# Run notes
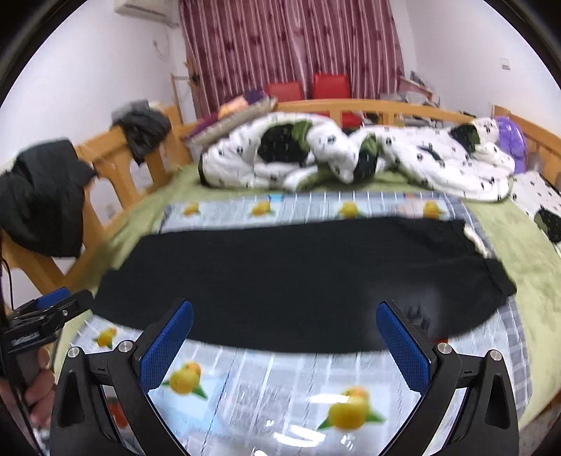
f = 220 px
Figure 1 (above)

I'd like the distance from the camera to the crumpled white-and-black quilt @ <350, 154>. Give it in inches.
Around 22.4 inches
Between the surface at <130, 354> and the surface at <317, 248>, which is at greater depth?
The surface at <317, 248>
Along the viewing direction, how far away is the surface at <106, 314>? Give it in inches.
Around 14.1 inches
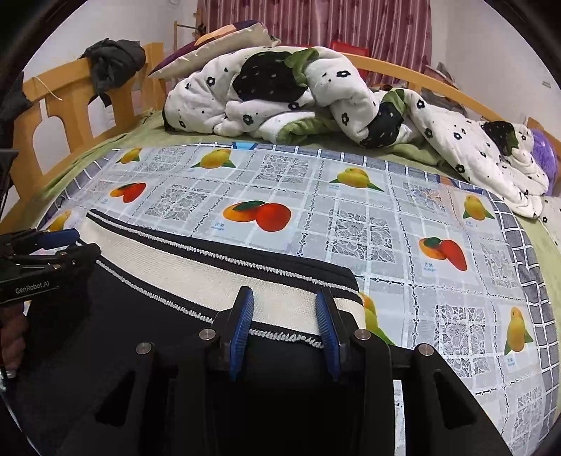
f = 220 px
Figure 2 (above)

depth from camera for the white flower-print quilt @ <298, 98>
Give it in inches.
Around 14.8 inches
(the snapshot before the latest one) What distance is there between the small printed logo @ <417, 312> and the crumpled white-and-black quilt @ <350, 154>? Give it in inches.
Around 18.1 inches
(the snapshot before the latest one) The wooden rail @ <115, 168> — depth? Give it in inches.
Around 25.3 inches
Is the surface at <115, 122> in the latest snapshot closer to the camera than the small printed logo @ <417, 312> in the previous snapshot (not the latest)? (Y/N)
N
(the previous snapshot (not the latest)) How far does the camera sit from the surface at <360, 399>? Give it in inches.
Around 8.6 inches
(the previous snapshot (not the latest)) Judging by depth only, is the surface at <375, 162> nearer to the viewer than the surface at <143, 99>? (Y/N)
Y
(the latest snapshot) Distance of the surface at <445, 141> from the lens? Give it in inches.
Around 14.7 inches
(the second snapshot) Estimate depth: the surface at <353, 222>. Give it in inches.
Around 10.0 inches
